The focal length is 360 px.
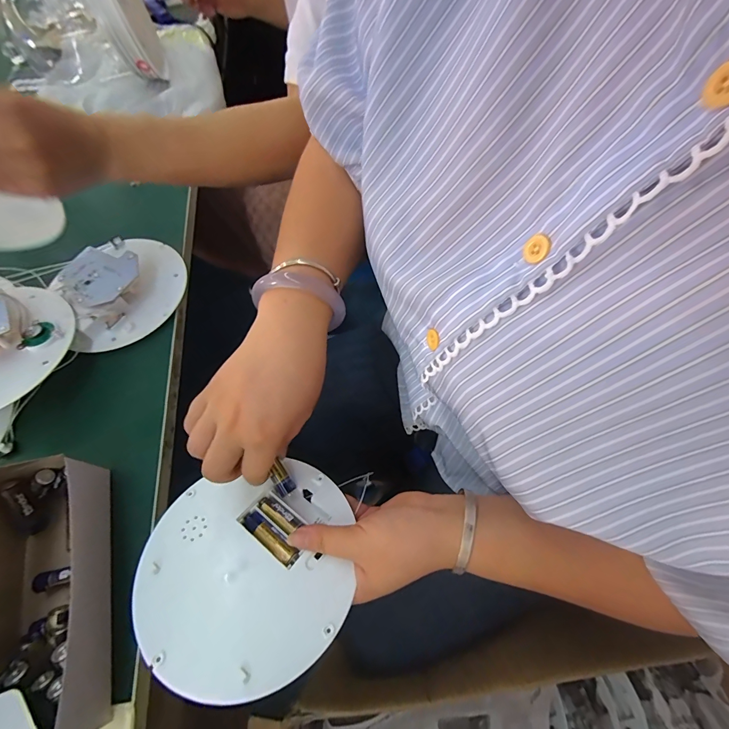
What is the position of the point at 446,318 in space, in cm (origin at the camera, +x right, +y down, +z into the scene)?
(4.6, -2.6, 19.9)

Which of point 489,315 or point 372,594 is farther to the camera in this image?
point 372,594

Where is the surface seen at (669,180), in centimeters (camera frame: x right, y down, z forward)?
(10.6, -6.4, 12.4)

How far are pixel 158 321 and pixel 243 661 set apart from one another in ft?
1.011

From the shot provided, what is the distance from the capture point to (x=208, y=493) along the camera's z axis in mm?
286

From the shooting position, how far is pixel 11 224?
35.6 cm

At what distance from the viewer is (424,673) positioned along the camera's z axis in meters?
0.366

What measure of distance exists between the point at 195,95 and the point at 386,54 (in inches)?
18.57

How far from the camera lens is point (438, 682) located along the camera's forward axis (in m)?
0.354

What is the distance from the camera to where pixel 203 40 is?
2.083 ft

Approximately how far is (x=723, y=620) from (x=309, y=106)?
0.373 meters

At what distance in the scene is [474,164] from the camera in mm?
214

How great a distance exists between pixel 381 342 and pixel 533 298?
36.1cm

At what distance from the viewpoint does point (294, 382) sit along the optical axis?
0.823ft

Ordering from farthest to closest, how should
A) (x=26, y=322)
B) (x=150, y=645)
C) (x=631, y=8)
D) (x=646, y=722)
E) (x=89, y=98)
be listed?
1. (x=89, y=98)
2. (x=646, y=722)
3. (x=26, y=322)
4. (x=150, y=645)
5. (x=631, y=8)

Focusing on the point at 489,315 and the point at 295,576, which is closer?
the point at 489,315

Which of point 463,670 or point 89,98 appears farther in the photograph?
point 89,98

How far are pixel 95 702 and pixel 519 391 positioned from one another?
1.167ft

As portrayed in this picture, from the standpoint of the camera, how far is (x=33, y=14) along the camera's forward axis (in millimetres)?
493

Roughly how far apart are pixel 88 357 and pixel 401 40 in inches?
14.94

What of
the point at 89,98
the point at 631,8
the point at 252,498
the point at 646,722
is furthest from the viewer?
the point at 89,98

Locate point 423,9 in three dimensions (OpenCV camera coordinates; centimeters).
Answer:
(3.4, -20.7, 20.8)

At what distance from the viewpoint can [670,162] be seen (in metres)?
0.125
